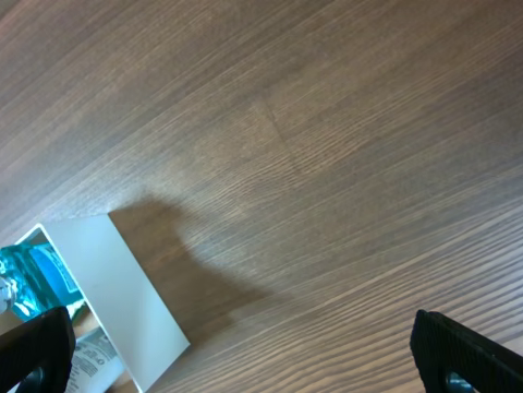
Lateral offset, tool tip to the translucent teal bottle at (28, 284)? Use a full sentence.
For the fingers to line up with the translucent teal bottle at (28, 284), the hand should shift 19.5cm left.
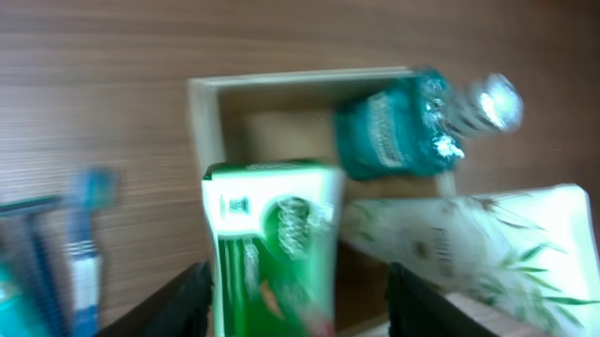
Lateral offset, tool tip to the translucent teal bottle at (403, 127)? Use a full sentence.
For the fingers to line up with the translucent teal bottle at (403, 127), the hand should shift 7.6cm right.
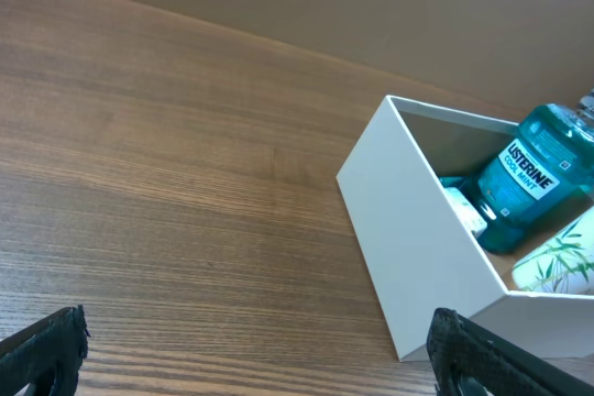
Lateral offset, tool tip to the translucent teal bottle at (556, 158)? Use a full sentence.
For the fingers to line up with the translucent teal bottle at (556, 158), the hand should shift 24.7cm right.
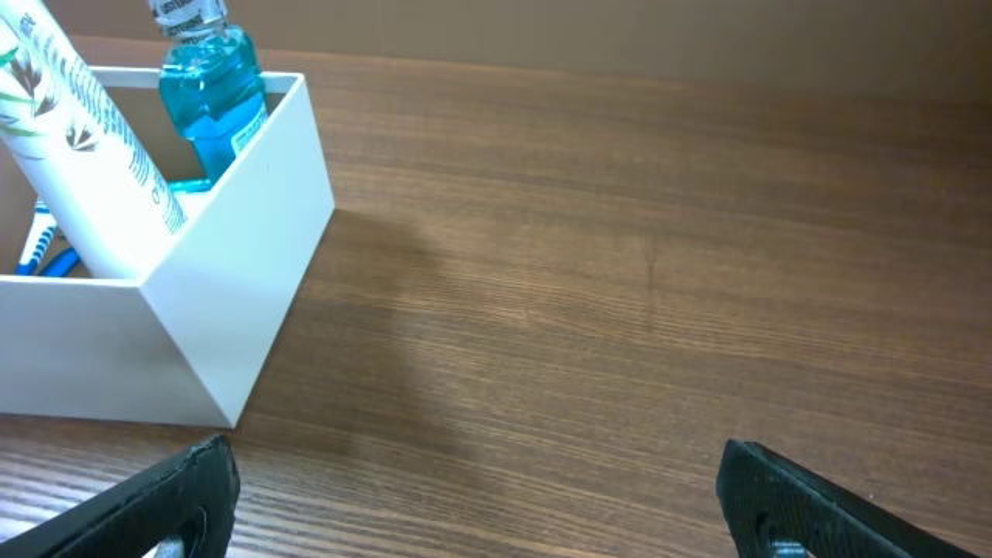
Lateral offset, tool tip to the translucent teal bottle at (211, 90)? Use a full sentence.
For the fingers to line up with the translucent teal bottle at (211, 90), the hand should shift 14.0cm left.
